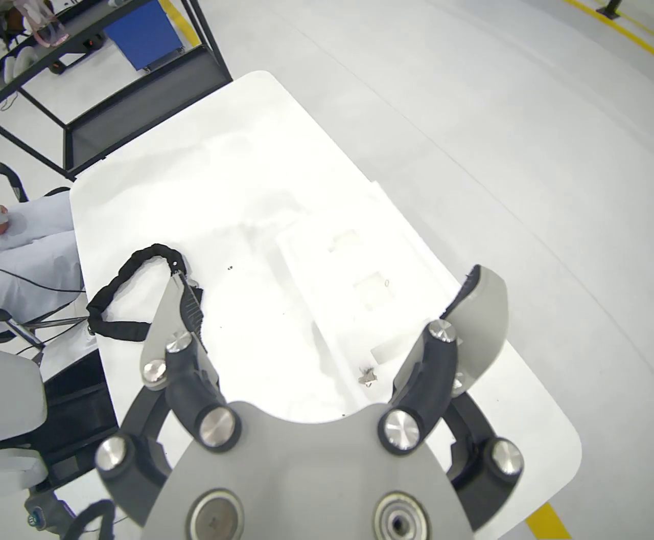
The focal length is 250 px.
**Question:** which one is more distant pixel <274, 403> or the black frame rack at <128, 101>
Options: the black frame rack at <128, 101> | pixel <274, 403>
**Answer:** the black frame rack at <128, 101>

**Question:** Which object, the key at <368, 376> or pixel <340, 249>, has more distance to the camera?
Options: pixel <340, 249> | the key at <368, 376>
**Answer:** pixel <340, 249>

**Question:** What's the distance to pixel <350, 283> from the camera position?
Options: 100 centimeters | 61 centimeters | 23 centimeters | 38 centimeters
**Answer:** 38 centimeters

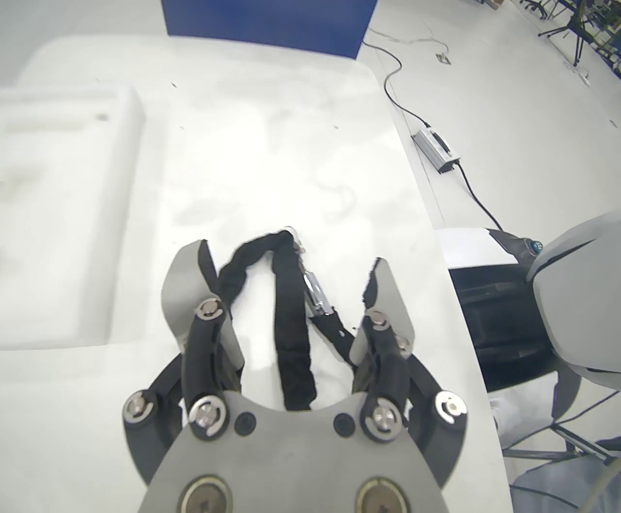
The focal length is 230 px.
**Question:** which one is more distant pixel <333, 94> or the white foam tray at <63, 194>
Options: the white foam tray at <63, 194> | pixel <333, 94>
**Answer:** pixel <333, 94>

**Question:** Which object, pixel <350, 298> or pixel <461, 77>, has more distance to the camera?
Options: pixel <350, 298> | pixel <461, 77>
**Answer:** pixel <461, 77>

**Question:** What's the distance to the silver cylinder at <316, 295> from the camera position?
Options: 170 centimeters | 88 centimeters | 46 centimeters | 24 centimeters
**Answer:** 24 centimeters

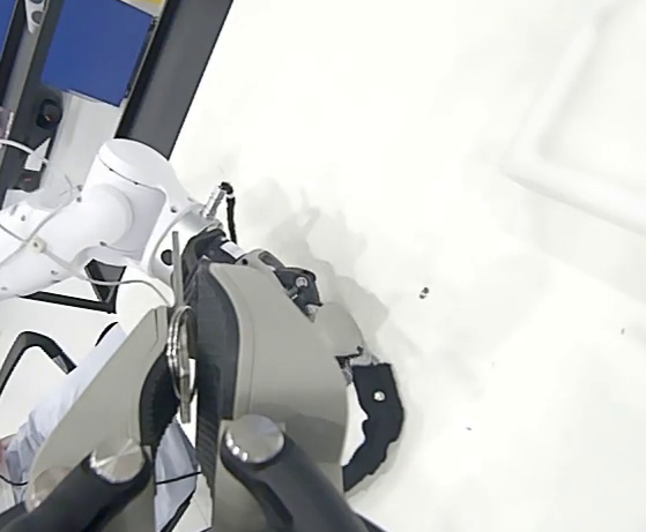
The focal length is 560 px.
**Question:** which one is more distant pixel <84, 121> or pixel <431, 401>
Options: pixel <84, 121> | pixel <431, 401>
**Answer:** pixel <84, 121>

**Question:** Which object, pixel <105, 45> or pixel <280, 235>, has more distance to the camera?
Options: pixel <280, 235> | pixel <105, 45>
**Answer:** pixel <105, 45>

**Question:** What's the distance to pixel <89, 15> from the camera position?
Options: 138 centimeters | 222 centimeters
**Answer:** 222 centimeters

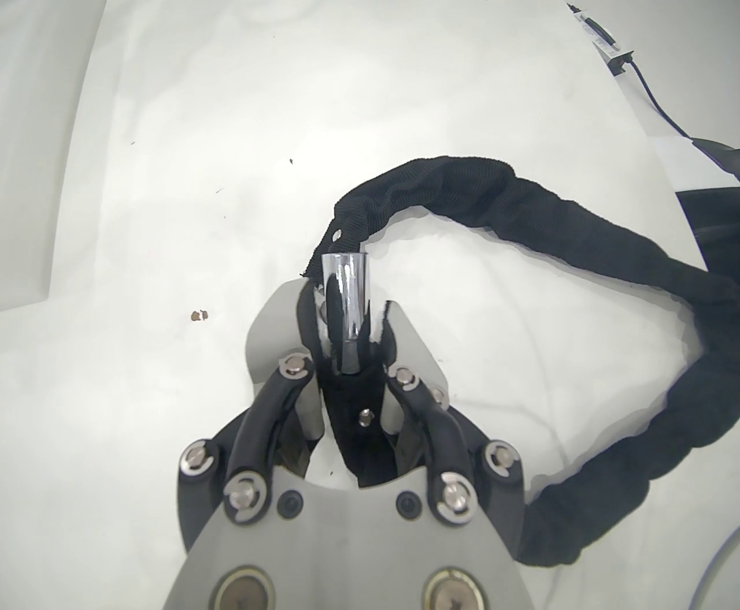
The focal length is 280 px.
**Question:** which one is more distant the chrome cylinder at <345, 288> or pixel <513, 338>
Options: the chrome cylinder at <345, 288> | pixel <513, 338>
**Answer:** pixel <513, 338>

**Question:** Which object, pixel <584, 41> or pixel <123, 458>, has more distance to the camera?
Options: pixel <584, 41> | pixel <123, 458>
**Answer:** pixel <584, 41>

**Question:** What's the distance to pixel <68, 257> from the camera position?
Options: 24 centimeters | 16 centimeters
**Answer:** 16 centimeters

